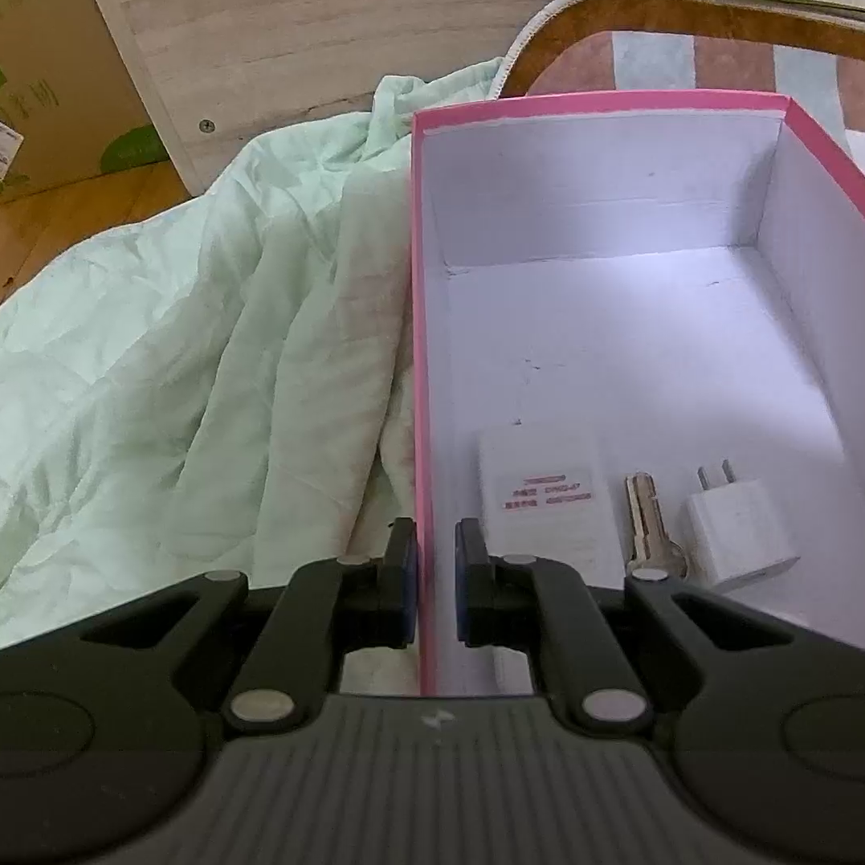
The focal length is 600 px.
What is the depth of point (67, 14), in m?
0.39
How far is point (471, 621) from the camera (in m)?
0.10
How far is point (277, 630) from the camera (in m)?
0.07
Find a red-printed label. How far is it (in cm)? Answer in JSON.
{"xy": [544, 495], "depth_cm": 24.4}
